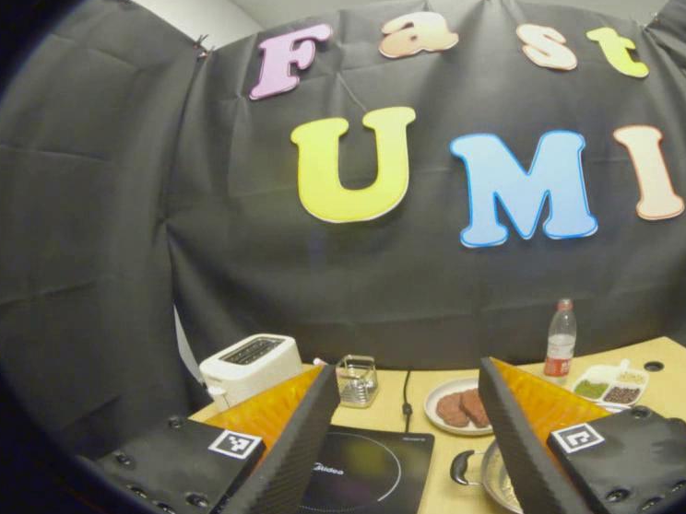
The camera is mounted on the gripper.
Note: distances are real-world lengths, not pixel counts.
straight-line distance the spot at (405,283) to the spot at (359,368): 26.1 cm
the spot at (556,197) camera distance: 55.7 cm
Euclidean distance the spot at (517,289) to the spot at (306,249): 54.4 cm
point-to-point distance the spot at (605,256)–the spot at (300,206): 80.6 cm
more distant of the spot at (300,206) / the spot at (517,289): the spot at (300,206)
